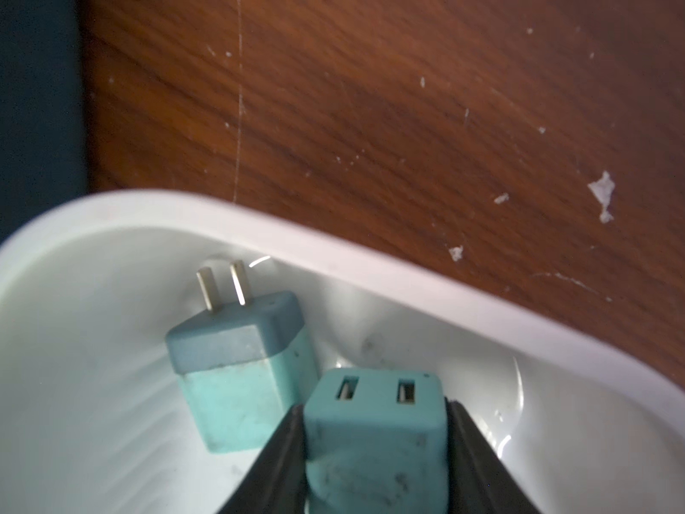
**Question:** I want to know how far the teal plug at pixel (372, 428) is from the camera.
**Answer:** 72 mm.

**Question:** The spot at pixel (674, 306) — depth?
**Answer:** 96 mm.

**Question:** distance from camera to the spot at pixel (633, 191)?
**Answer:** 92 mm.

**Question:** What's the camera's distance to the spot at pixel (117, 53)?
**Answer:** 114 mm.

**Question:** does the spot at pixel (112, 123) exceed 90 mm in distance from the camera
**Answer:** Yes.

